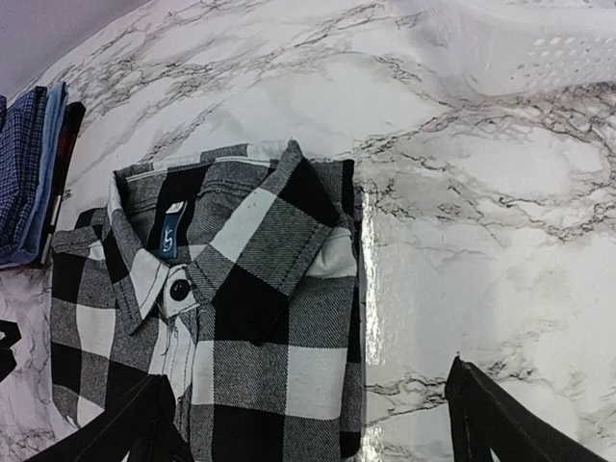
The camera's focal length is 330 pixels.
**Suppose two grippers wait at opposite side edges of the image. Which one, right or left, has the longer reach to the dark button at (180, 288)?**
right

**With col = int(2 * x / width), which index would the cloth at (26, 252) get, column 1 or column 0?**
column 0

